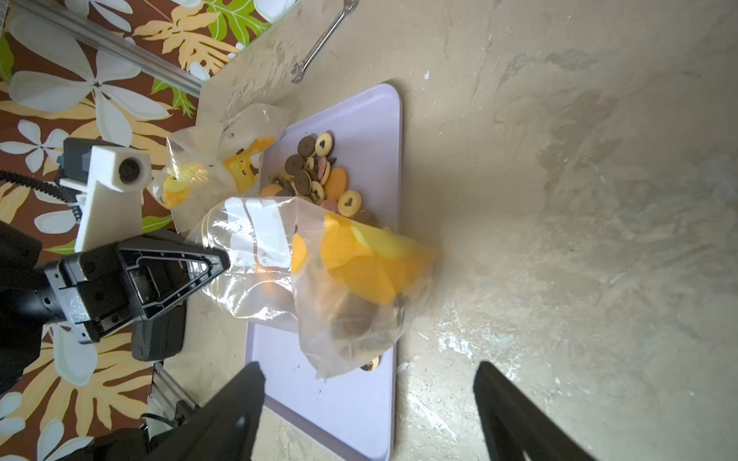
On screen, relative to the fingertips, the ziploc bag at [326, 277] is higher.
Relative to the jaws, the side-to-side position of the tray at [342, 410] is 29 mm left.
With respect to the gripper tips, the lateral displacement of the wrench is 120 mm left.
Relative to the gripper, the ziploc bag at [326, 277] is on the left.
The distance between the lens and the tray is 288 mm.
